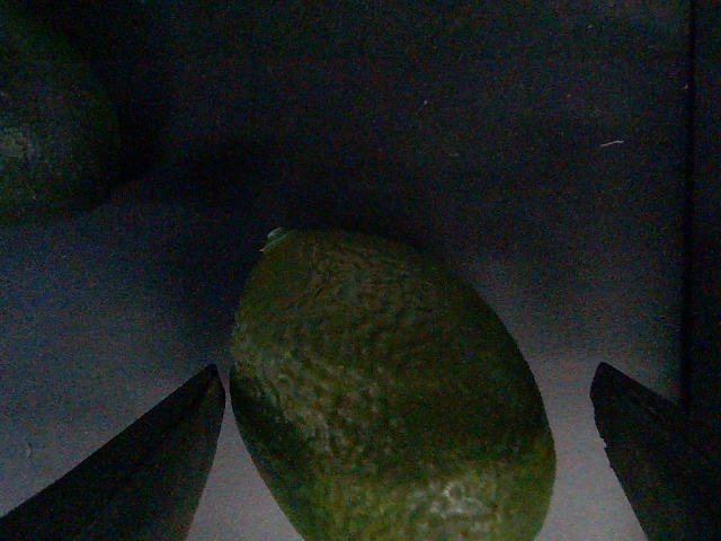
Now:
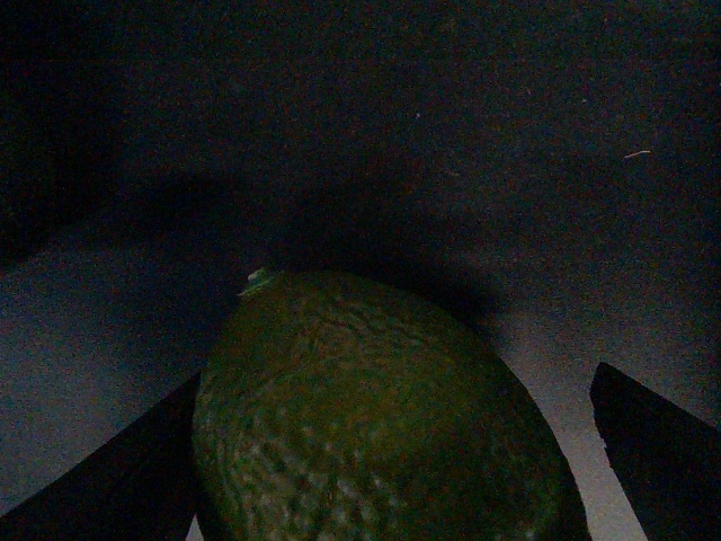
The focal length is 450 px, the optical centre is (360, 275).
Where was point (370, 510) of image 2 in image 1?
[376, 390]
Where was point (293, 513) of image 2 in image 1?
[318, 395]
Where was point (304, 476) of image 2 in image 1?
[324, 368]
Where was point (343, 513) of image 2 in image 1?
[356, 392]
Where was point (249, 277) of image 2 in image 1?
[268, 235]
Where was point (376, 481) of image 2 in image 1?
[382, 370]
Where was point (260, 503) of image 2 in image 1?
[292, 387]
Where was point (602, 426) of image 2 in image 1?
on the gripper
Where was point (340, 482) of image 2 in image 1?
[355, 370]
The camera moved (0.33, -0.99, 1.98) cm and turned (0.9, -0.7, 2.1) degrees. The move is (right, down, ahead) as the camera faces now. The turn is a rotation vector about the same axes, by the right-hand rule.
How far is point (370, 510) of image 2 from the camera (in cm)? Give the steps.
In image 1: (376, 390)
Lens distortion: small
Without the rotation = (376, 390) rotated by (-0.9, 0.7, -2.1) degrees = (386, 397)
Disparity in y = 397 - 510 = -113 px
Pixels from centre = 397 - 275 = 122 px
Depth = (focal length × move down - pixels from centre × move ahead) / disparity = (450 × (-0.99) - 122 × 1.98) / (-113) = (-445.5 - 241.56) / (-113) = -687.06 / (-113) = 6.1 cm
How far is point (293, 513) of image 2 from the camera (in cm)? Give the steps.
In image 1: (318, 395)
Lens distortion: small
Without the rotation = (318, 395) rotated by (-0.9, 0.7, -2.1) degrees = (328, 404)
Disparity in y = 404 - 513 = -109 px
Pixels from centre = 404 - 275 = 129 px
Depth = (focal length × move down - pixels from centre × move ahead) / disparity = (450 × (-0.99) - 129 × 1.98) / (-109) = (-445.5 - 255.42) / (-109) = -700.92 / (-109) = 6.4 cm
